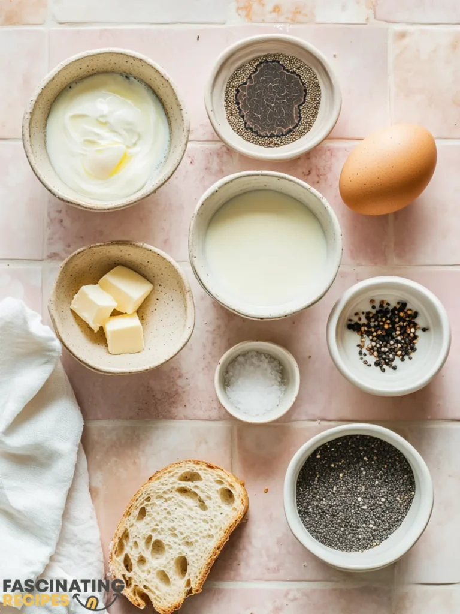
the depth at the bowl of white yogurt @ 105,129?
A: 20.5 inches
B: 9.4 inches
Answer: A
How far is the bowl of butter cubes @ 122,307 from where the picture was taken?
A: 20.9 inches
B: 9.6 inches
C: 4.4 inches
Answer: A
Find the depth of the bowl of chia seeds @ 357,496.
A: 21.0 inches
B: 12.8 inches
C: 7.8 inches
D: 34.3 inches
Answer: A
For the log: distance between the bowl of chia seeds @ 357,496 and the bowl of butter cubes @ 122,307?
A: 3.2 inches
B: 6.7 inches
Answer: B
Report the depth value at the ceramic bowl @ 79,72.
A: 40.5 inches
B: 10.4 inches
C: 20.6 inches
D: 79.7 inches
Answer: C
